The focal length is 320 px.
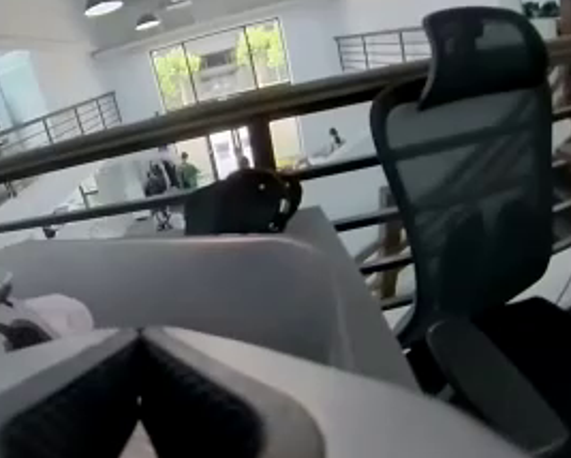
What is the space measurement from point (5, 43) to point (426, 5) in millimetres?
6162

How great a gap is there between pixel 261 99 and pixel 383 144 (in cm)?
31.6

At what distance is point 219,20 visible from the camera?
5.52 m

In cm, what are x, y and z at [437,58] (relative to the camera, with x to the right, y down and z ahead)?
(28.9, -27.9, 55.4)

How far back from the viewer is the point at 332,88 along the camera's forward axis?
0.80 metres

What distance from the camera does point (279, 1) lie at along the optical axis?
569.9 cm

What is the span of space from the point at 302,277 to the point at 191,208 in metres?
0.55

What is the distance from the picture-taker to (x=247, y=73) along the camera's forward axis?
6.23 metres

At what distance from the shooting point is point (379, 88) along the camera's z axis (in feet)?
2.68

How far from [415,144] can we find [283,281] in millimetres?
503

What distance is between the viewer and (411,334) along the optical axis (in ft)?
2.60

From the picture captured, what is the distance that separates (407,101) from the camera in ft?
2.12

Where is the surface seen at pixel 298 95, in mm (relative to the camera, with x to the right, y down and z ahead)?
(46, -325, 791)

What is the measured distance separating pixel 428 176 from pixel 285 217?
29.2 cm

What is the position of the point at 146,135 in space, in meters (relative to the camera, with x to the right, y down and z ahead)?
(-0.340, -0.233, 0.741)

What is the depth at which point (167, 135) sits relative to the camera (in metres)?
0.76

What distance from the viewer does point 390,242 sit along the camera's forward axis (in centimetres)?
284.2
